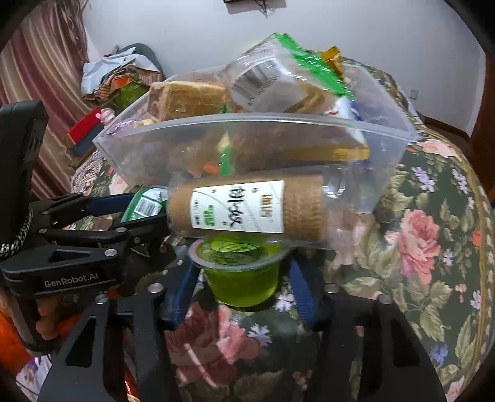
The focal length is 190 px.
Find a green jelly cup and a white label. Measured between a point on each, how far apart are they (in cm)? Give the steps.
Green jelly cup: pixel (241, 278), depth ≈ 8.8 cm
White label: pixel (247, 207), depth ≈ 9.2 cm
Gap across the image ≈ 3.4 cm
Depth gap = 9.2 - 8.8 = 0.4 cm
Straight-line distance = √(gap across the image² + depth gap²) = √(3.4² + 0.4²) = 3.4 cm
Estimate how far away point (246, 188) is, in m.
0.095
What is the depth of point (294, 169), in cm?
9.6
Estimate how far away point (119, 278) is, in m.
0.084
